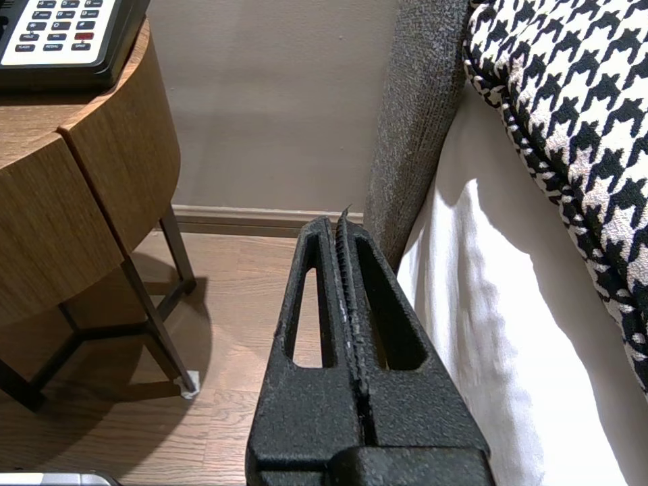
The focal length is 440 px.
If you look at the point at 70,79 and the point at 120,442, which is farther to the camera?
the point at 120,442

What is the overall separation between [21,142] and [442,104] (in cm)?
31.5

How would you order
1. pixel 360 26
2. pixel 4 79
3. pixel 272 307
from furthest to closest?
pixel 272 307 > pixel 360 26 > pixel 4 79

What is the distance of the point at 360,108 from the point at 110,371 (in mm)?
637

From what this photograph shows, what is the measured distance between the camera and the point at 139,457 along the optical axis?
2.203ft

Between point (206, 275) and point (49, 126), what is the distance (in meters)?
0.655

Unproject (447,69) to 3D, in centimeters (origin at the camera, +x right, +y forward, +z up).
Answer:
(8.9, 32.8, 12.7)

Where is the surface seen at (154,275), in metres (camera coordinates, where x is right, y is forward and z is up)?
(-0.372, 0.930, -0.072)

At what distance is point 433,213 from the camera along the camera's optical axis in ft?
1.303

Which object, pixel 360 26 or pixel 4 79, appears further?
pixel 360 26

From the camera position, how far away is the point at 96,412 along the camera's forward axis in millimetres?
718

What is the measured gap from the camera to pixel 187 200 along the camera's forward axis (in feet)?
3.099

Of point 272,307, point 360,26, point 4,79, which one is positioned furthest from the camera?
point 272,307

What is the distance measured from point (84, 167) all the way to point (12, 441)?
0.605 m

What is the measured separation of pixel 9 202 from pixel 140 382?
0.553 metres

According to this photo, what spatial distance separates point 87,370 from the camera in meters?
0.772

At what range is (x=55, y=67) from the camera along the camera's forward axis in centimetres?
32.1

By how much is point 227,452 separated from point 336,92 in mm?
586

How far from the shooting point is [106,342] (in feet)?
2.678

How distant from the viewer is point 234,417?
2.372ft

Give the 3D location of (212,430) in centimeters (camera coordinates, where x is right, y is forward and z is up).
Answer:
(-18.4, 70.7, -31.0)

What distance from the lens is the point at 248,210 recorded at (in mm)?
952
